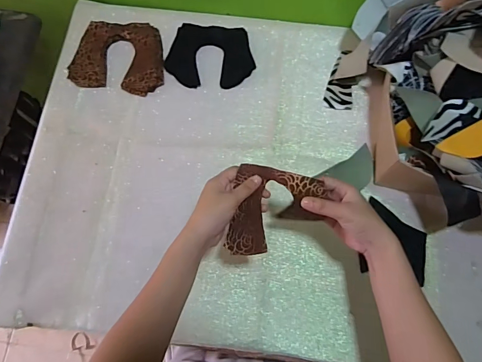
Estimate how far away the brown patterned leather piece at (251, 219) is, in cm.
47.5
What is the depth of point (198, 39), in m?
0.681
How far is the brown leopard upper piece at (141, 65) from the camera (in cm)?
68.7
